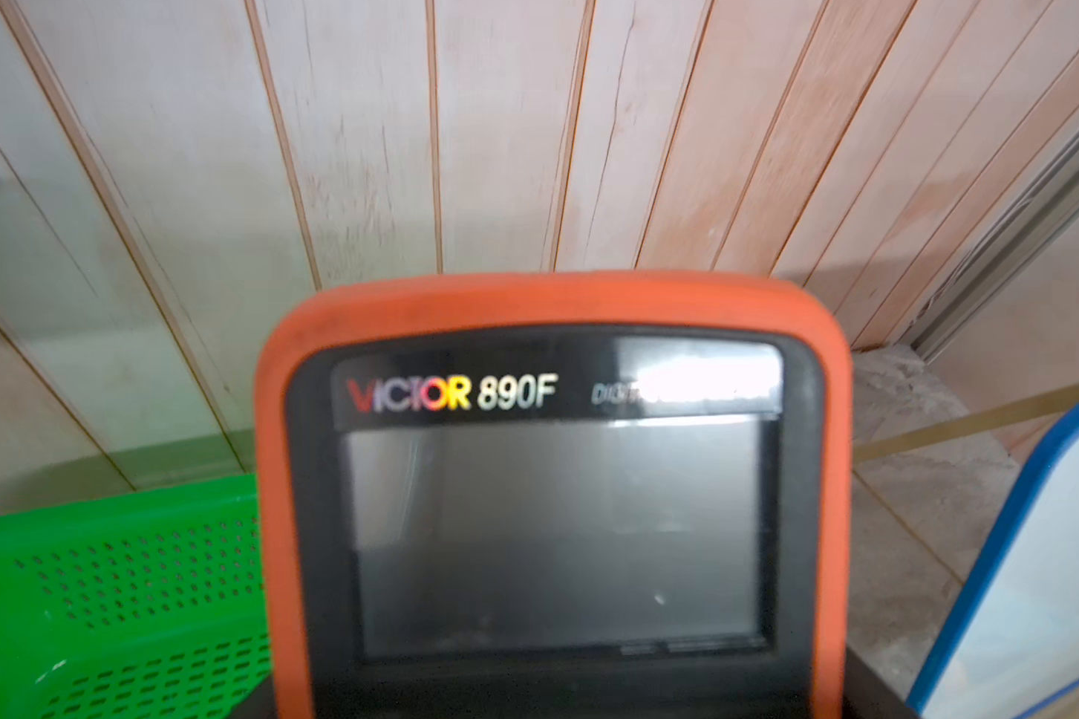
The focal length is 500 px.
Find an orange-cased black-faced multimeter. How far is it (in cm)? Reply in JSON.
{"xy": [555, 458], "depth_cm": 5.8}
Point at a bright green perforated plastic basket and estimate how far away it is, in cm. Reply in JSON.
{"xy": [64, 631], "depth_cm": 26.6}
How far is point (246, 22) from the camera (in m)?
0.191
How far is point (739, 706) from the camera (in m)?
0.061
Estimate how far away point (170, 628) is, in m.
0.292
